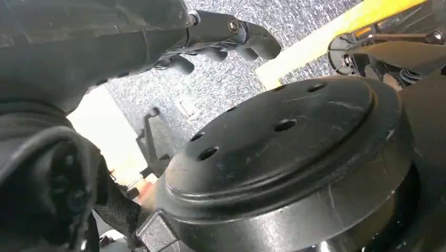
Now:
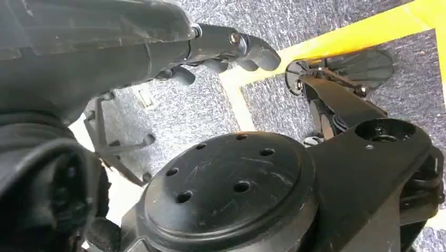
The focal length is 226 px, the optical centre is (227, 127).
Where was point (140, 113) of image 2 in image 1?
[184, 125]
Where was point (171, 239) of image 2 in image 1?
[192, 204]
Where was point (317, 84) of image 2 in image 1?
[371, 48]
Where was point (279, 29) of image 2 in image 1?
[314, 5]
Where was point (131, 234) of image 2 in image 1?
[149, 210]
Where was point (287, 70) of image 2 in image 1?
[330, 49]
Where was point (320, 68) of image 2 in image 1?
[370, 35]
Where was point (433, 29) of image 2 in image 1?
out of view
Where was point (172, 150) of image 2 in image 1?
hidden
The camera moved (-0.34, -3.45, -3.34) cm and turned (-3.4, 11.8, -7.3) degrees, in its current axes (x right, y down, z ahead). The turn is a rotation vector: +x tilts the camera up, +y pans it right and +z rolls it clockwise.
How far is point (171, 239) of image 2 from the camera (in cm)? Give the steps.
Same point in image 1: (192, 204)
Lens distortion: small
With the camera's turn undone = (192, 204) rotated by (3.4, -11.8, 7.3) degrees = (134, 185)
Shift in y = 185 - 239 = -54 px
Pixels from centre = 185 - 127 = 58 px
Depth = (focal length × move down - pixels from centre × move ahead) / shift = (226 × (-3.45) - 58 × (-3.34)) / (-54) = (-779.7 - (-193.72)) / (-54) = -585.98 / (-54) = 10.9 cm
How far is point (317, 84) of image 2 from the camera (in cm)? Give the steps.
Same point in image 1: (371, 48)
Lens distortion: small
With the camera's turn undone = (371, 48) rotated by (3.4, -11.8, 7.3) degrees = (323, 56)
Shift in y = 56 - 84 = -28 px
Pixels from centre = 56 - 127 = -71 px
Depth = (focal length × move down - pixels from centre × move ahead) / shift = (226 × (-3.45) - (-71) × (-3.34)) / (-28) = (-779.7 - 237.14) / (-28) = -1016.84 / (-28) = 36.3 cm
